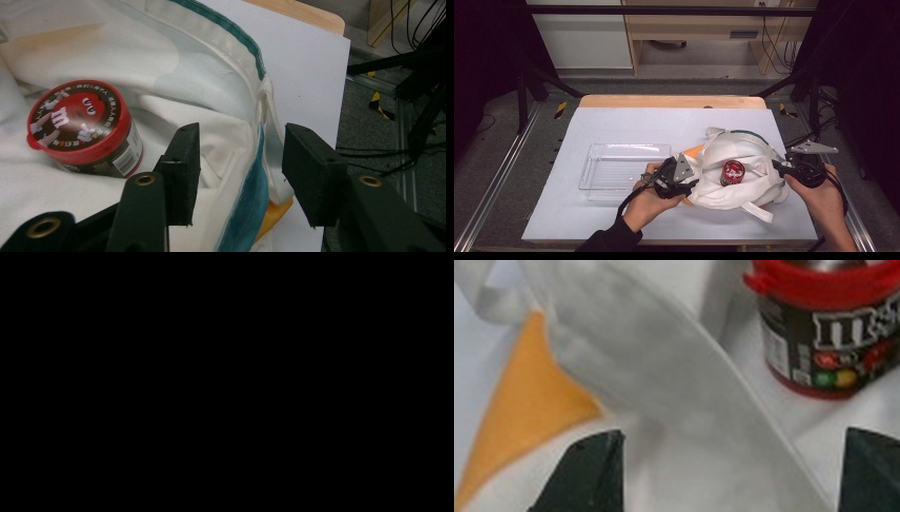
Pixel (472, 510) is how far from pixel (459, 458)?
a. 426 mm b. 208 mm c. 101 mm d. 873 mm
c.
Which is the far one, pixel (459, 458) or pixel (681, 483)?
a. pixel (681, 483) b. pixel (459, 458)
b.
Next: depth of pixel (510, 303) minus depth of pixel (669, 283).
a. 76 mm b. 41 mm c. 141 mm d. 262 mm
a.
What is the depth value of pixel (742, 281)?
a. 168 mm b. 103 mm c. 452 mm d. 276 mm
d.
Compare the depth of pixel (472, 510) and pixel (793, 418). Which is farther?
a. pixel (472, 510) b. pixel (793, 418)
b.
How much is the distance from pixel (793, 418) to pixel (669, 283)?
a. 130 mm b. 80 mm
b.
